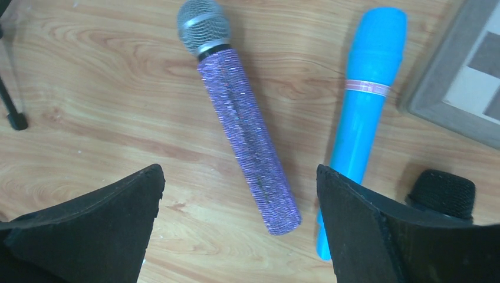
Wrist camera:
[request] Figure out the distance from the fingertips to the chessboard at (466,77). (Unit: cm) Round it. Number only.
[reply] 21
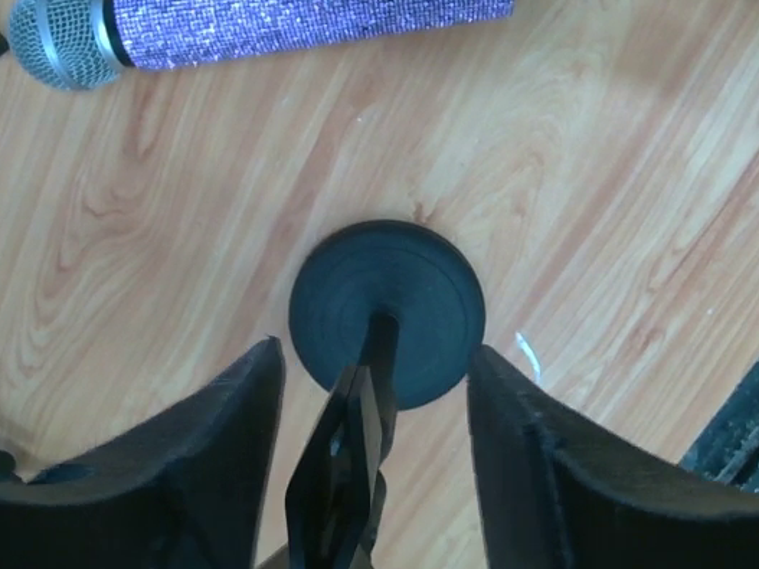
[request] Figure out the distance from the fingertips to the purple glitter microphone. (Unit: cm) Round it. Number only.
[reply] 20
